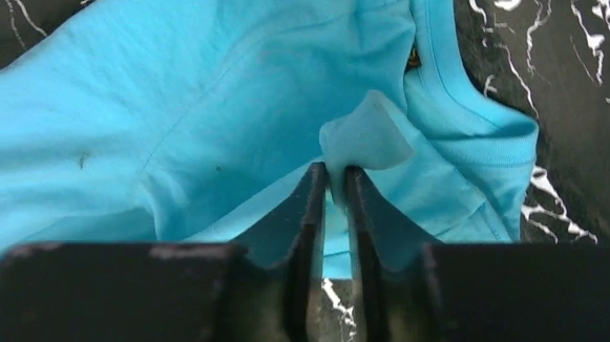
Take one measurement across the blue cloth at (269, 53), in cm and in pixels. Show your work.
Real size: about 24.0 cm
Edge pixels: (22, 57), (457, 51)
Apparent size = sqrt((457 - 22)^2 + (57 - 51)^2) = 435 px
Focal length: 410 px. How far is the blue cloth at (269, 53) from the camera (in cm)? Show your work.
Depth = focal length * real size / apparent size = 410 * 24.0 / 435 = 22.6 cm
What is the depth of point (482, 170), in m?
0.236
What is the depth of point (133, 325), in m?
0.030
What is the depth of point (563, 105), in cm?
22.9
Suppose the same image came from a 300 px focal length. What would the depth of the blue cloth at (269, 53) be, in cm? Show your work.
Depth = focal length * real size / apparent size = 300 * 24.0 / 435 = 16.6 cm
